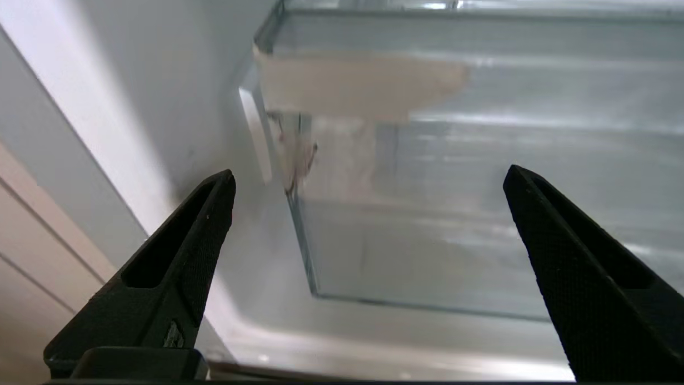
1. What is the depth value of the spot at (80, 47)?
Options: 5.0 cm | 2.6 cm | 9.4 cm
9.4 cm
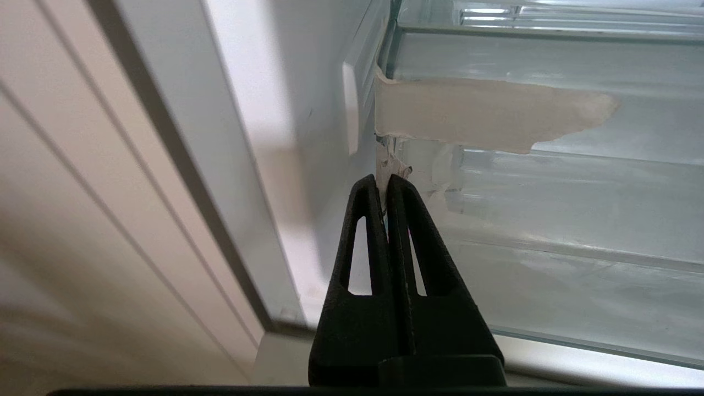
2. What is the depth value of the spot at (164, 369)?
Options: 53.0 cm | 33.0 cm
53.0 cm
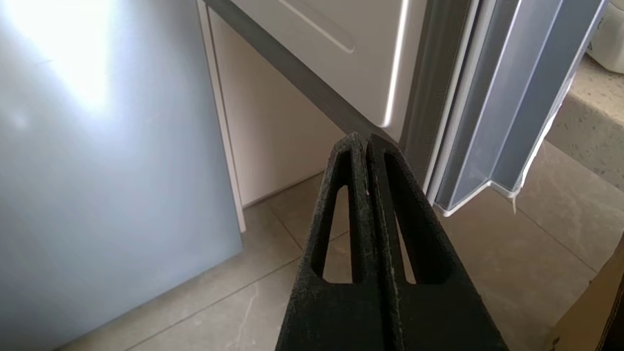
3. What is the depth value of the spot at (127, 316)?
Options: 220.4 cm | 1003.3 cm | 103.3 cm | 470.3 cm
103.3 cm
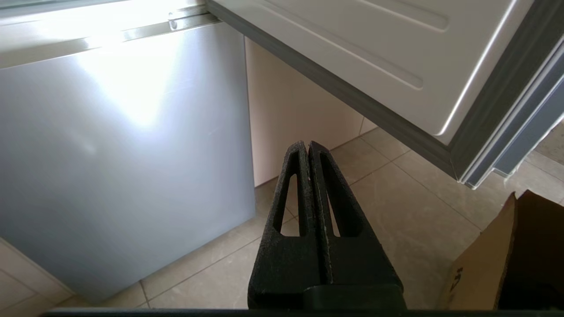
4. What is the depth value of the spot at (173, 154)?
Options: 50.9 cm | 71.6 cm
71.6 cm
